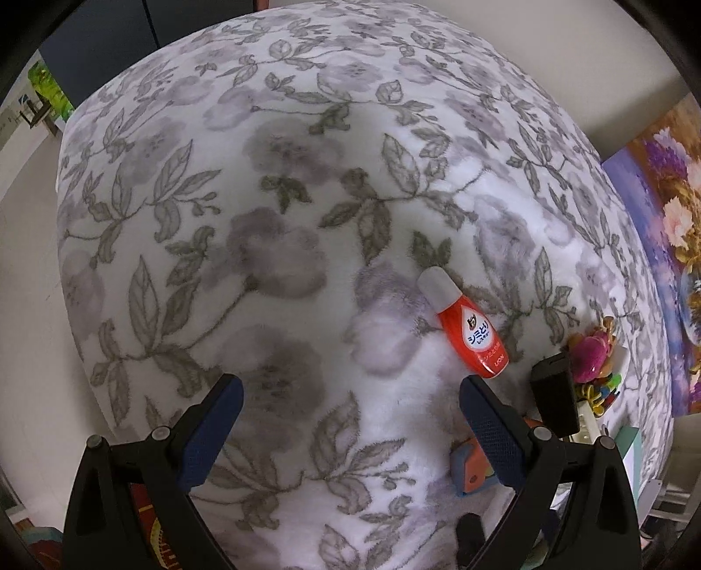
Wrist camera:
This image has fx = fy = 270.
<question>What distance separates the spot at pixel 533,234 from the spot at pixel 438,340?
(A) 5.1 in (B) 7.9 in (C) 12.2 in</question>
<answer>(A) 5.1 in</answer>
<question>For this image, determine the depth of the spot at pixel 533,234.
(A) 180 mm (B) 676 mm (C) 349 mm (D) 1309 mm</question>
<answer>(A) 180 mm</answer>
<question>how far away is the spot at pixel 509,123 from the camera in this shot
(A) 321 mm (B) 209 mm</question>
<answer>(B) 209 mm</answer>
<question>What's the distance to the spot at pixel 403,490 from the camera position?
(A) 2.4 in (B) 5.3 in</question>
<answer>(B) 5.3 in</answer>
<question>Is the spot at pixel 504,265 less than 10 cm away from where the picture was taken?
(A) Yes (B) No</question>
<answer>(B) No</answer>
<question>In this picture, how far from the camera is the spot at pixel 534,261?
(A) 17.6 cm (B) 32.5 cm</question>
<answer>(A) 17.6 cm</answer>
